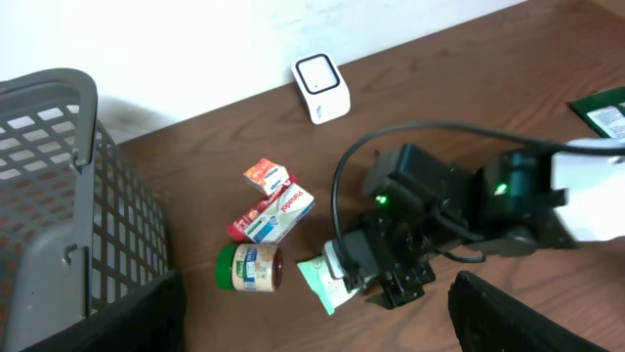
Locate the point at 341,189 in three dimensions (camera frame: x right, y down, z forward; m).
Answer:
(0.047, 0.023, 0.579)

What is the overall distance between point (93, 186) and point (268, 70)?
0.482 meters

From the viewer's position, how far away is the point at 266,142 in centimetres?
65.5

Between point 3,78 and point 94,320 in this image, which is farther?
point 3,78

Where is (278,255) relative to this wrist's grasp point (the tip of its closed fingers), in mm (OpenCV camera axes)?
(-55, 86, 384)

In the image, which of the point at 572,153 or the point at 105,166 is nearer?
the point at 572,153

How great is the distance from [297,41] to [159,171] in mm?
392

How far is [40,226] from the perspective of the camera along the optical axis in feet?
1.714

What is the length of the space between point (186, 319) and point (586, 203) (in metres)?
0.505

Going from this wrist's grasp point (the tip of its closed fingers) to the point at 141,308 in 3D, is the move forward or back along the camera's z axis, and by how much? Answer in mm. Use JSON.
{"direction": "back", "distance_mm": 21}

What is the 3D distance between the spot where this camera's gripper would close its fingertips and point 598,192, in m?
0.216

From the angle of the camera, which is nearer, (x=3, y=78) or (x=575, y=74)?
(x=3, y=78)

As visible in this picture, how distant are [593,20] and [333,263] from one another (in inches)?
36.78

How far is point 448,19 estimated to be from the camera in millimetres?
788

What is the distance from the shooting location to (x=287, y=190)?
55.9 centimetres

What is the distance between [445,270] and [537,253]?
147 mm

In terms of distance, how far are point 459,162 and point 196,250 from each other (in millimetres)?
497

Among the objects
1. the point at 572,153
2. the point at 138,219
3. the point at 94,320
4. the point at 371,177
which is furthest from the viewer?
the point at 138,219

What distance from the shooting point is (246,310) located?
479mm

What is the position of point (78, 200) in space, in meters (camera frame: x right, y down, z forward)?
(-0.217, 0.022, 0.288)

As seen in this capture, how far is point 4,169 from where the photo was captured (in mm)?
432

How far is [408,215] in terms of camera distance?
30.8cm

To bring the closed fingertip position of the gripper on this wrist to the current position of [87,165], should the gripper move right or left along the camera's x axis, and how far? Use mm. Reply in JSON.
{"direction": "left", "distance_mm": 222}

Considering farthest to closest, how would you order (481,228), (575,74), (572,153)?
(575,74), (481,228), (572,153)

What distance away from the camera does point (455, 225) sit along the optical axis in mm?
283

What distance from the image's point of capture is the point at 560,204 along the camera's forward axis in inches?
8.51

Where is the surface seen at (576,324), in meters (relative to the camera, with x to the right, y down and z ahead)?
(0.360, 0.203, 0.433)
